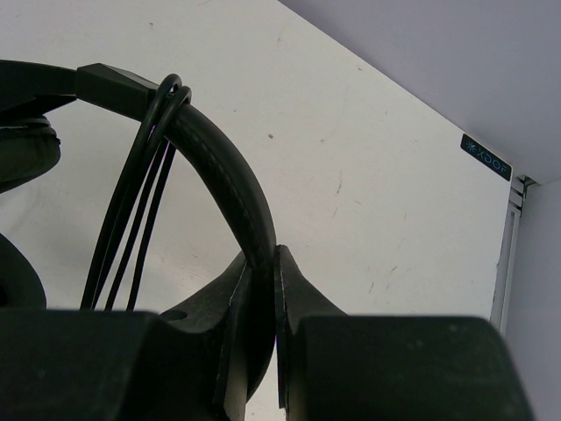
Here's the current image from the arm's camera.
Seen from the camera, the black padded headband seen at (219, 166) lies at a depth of 0.11 m.
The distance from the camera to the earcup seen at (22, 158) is 0.12 m.
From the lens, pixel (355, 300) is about 0.42 m away.
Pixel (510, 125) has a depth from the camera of 0.54 m.
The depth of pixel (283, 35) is 0.50 m.
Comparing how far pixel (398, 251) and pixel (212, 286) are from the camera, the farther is pixel (398, 251).
